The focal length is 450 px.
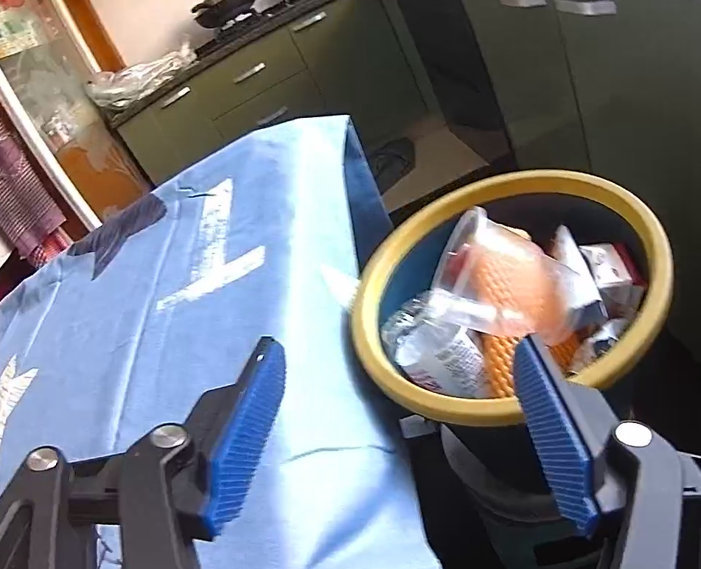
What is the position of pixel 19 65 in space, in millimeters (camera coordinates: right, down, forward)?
(-1241, -738, 1187)

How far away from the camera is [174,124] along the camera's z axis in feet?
5.88

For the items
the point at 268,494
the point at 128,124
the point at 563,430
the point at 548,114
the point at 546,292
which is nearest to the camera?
the point at 563,430

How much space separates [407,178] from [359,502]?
1.65 m

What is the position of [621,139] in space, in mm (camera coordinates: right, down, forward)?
(433, -226, 609)

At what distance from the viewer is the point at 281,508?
200 mm

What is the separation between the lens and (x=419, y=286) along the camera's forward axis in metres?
0.40

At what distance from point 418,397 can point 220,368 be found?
131mm

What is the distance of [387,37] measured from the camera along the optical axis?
1.71 m

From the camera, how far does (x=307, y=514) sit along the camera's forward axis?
0.20 meters

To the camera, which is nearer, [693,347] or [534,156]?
[693,347]

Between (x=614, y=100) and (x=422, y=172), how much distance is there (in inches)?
47.29

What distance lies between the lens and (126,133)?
176.8 centimetres

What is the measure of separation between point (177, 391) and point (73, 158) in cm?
153.0

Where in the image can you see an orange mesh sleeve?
[508,295]

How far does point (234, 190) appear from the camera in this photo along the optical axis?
50.1cm

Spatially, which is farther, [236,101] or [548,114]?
[236,101]

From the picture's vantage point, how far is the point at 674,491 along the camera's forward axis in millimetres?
56
